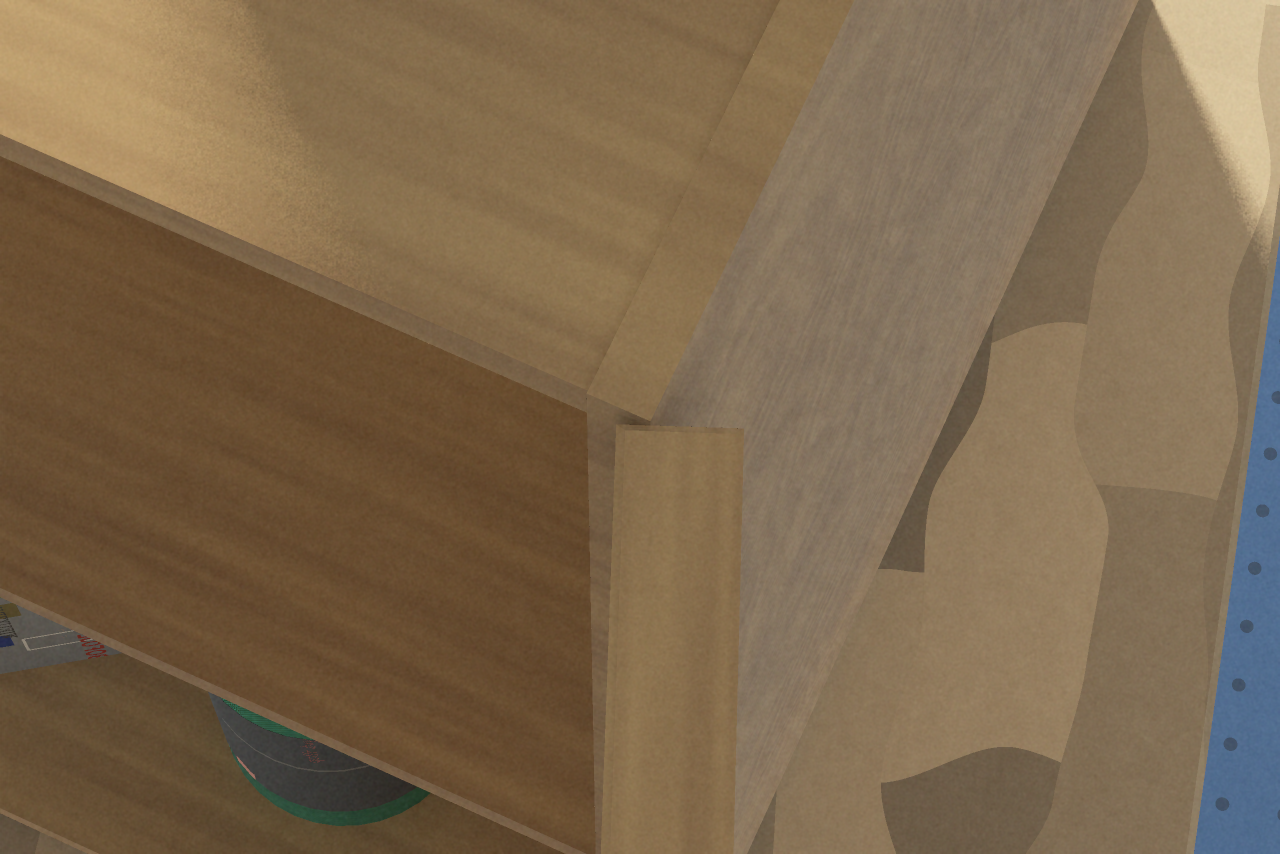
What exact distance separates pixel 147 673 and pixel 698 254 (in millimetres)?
498

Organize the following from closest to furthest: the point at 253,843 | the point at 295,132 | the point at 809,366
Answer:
1. the point at 295,132
2. the point at 809,366
3. the point at 253,843

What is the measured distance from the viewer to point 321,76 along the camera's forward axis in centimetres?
43.8

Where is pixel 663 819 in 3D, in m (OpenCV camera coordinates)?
(0.002, 0.041, 0.411)

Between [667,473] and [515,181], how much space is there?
3.8cm

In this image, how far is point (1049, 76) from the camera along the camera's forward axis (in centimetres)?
78.7

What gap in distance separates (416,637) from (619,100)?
0.241 m

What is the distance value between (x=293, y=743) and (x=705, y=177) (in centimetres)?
41.0

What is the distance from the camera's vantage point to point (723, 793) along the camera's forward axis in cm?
41.2

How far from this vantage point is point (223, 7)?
44.1cm

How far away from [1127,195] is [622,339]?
21.49 inches

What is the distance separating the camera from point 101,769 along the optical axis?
900 mm

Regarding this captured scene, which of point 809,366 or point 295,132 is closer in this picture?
point 295,132

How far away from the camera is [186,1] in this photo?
0.441 m

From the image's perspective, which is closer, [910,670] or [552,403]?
[552,403]

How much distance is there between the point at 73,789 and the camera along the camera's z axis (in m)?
0.899

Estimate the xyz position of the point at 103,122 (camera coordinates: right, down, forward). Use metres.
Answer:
(-0.060, -0.034, 0.436)

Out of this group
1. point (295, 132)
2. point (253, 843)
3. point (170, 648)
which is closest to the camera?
point (295, 132)

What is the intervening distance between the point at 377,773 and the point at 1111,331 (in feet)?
0.717

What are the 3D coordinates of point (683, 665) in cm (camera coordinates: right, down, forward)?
(0.5, 2.5, 41.6)

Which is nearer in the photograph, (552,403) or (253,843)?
(552,403)

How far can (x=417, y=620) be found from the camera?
665 millimetres

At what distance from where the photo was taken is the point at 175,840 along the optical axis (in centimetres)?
89.5
